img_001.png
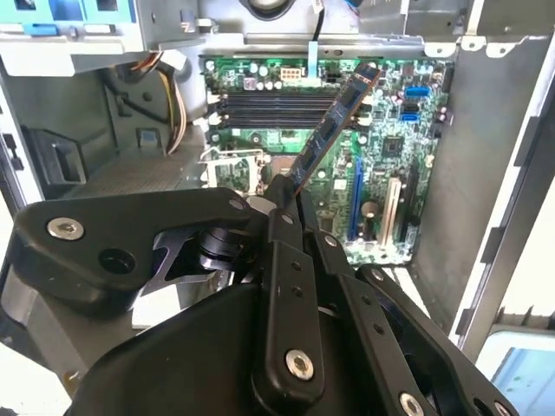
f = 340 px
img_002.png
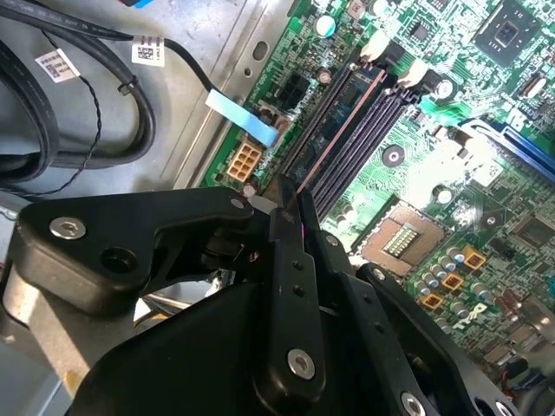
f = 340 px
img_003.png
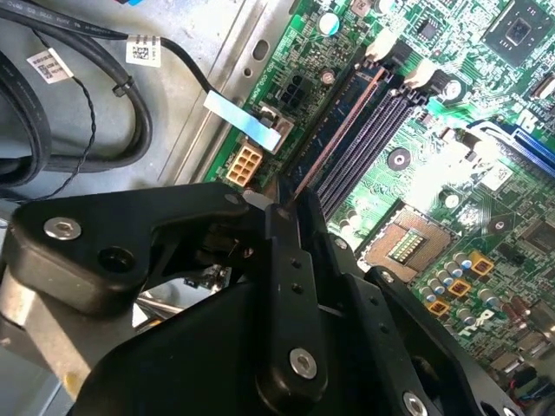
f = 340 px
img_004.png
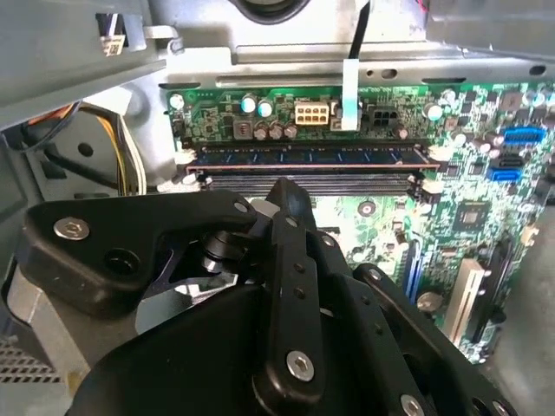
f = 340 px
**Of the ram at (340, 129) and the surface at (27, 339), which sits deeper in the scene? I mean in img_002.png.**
ram at (340, 129)

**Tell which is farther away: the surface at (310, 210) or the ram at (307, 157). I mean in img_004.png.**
ram at (307, 157)

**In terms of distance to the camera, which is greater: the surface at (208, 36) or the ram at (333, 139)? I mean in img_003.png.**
surface at (208, 36)

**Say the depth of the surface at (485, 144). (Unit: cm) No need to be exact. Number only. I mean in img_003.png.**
17

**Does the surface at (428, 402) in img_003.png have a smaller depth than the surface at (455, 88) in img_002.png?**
yep

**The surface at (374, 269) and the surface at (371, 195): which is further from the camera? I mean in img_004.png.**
surface at (371, 195)

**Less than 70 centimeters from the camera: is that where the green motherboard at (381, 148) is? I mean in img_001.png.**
yep

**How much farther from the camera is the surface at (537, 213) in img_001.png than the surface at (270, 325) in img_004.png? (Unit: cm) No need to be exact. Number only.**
16

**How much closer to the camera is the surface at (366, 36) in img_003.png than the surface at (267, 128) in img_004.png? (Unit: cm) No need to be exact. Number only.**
5

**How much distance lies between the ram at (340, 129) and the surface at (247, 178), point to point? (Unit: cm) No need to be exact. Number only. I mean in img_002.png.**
5

